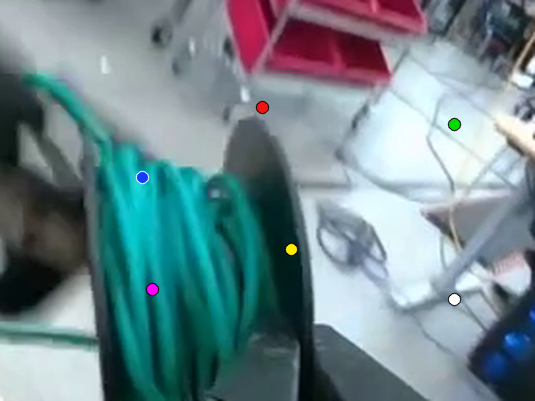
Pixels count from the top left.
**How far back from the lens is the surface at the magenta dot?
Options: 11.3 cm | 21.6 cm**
11.3 cm

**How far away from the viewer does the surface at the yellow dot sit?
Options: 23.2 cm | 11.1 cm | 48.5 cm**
11.1 cm

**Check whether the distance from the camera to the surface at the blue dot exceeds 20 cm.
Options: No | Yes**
No

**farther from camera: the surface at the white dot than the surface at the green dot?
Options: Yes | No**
No

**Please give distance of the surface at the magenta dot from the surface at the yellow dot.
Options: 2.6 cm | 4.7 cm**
2.6 cm

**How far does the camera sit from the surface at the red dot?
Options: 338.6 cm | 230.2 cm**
338.6 cm

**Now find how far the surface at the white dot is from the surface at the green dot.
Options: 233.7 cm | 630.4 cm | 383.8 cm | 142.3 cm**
233.7 cm

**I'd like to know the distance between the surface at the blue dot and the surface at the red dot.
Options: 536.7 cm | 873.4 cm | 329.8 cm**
329.8 cm

